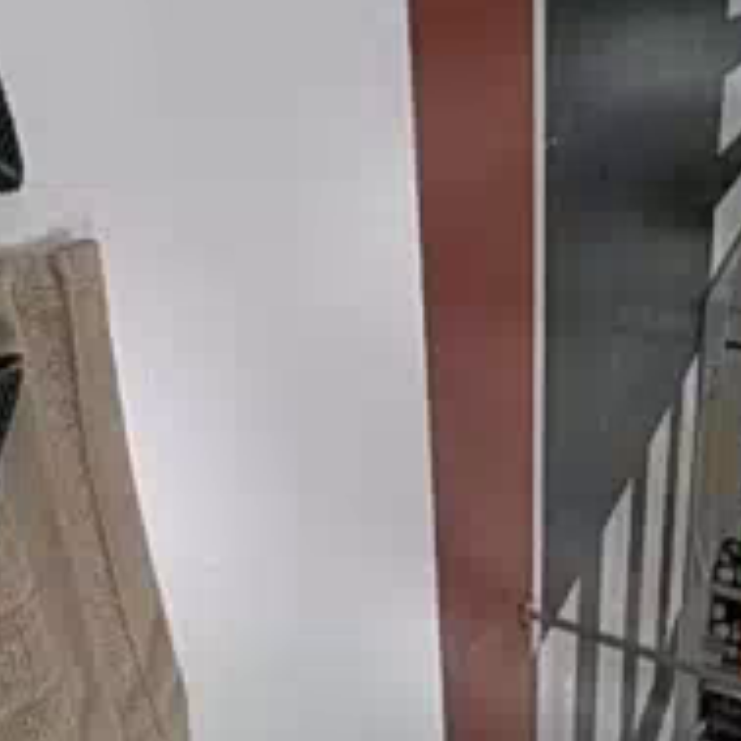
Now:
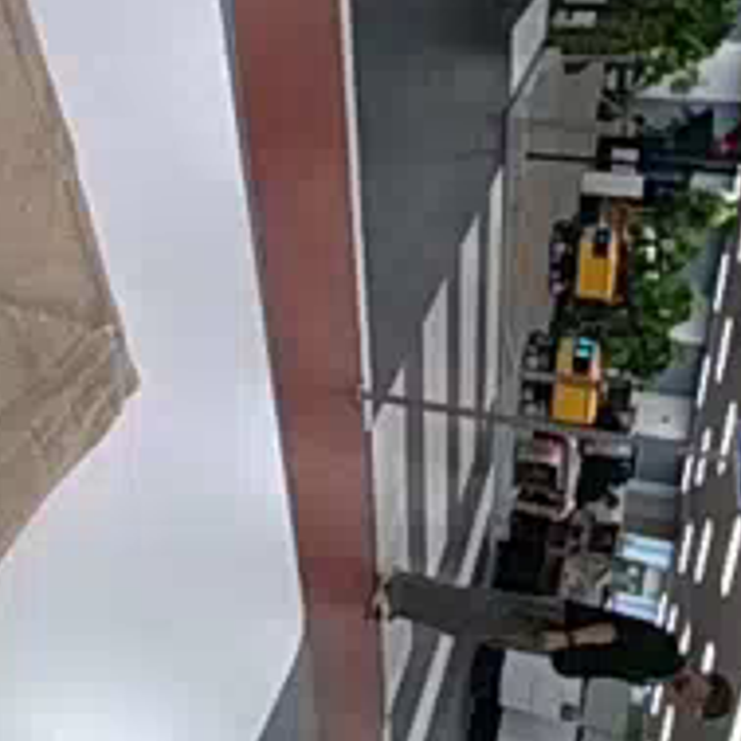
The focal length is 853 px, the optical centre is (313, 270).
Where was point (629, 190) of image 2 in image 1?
out of view
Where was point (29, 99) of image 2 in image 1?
[108, 620]
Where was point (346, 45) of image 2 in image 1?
[537, 232]
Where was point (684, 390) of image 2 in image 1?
out of view
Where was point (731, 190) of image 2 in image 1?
out of view
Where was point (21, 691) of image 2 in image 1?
out of view
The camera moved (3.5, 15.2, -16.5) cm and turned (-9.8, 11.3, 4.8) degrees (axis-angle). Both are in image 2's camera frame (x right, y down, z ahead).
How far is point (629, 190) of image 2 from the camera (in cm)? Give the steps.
Match in image 1: out of view, so can't triangulate
Depth ≈ 1124.0 cm
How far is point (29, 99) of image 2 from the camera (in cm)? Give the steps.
Match in image 1: (108, 620)
Lens distortion: small
Corrected for the turn = (108, 620) rotated by (9.8, -11.3, -4.8) degrees = (-39, 498)
Parallax in y = 498 - 99 = 399 px
Pixels from centre = 498 - 270 = 228 px
Depth = (focal length × move down - pixels from centre × move ahead) / parallax = (853 × 15.2 - 228 × (-16.5)) / 399 = (12965.6 - (-3762)) / 399 = 16727.6 / 399 = 41.9 cm
